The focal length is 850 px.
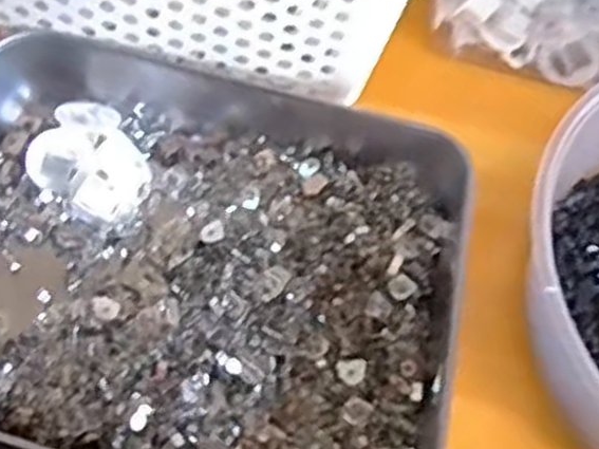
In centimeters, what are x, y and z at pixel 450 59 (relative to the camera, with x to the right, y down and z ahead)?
(8.7, -9.7, 49.6)

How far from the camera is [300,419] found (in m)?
0.384

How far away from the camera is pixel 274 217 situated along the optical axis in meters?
0.430

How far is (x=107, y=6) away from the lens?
0.399m

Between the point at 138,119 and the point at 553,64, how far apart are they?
239 mm

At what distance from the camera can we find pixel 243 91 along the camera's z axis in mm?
446

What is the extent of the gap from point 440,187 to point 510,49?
109mm

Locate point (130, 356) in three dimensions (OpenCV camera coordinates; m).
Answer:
(-0.077, 0.059, 0.385)

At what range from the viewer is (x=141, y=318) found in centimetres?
39.4

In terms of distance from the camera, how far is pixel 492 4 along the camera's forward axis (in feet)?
1.521

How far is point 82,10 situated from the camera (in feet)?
1.322

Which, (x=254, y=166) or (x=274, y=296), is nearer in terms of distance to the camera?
(x=274, y=296)

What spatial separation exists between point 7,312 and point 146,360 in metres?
0.073

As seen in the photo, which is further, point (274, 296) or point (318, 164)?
point (318, 164)

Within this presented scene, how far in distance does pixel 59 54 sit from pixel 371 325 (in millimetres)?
210

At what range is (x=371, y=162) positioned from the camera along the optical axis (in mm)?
444

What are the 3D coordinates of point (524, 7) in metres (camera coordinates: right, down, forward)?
(0.121, -0.118, 0.463)

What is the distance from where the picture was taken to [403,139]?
1.435ft

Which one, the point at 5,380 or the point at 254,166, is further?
the point at 254,166

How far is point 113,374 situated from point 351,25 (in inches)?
7.71

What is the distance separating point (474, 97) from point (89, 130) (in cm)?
22.3
